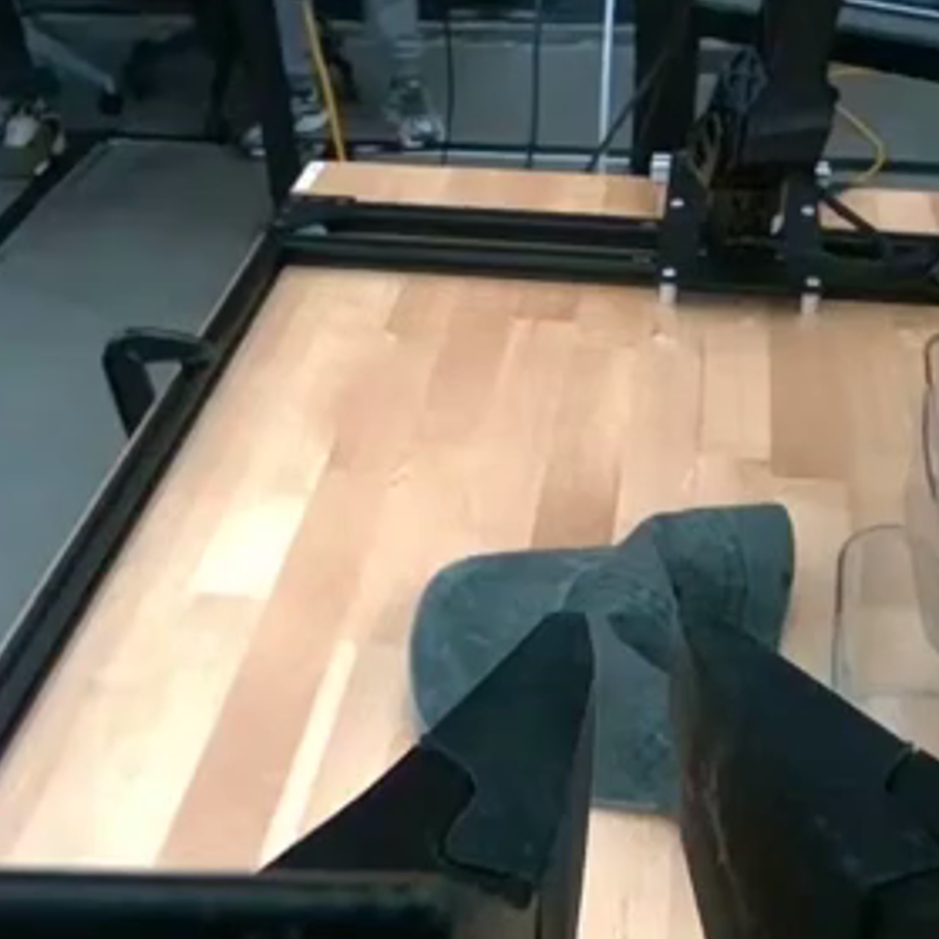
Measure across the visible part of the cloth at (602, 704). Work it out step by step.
Actual span: about 12.1 cm
Edges: (602, 550), (602, 799)
Span in pixels = 799 - 550 = 249 px
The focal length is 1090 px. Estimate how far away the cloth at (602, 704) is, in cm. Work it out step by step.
Distance = focal length * actual span / span in pixels = 1090 * 12.1 / 249 = 53.0 cm
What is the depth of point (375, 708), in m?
0.559
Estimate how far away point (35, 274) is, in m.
2.434
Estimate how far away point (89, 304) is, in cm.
234.7
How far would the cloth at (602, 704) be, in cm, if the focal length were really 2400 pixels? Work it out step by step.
Distance = focal length * actual span / span in pixels = 2400 * 12.1 / 249 = 116.6 cm
